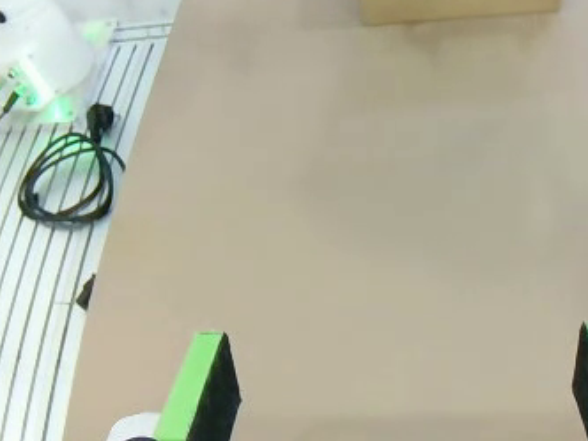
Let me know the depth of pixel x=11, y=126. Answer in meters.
0.952 m, roughly.
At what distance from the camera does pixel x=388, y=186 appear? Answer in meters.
About 0.602 m.
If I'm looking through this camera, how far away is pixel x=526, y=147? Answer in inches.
The depth is 23.5 in.
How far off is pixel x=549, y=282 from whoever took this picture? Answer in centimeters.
I'd estimate 51.5 cm.
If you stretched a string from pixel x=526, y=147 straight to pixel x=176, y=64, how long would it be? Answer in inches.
Approximately 16.6 in.
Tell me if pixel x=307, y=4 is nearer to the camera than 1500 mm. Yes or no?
yes
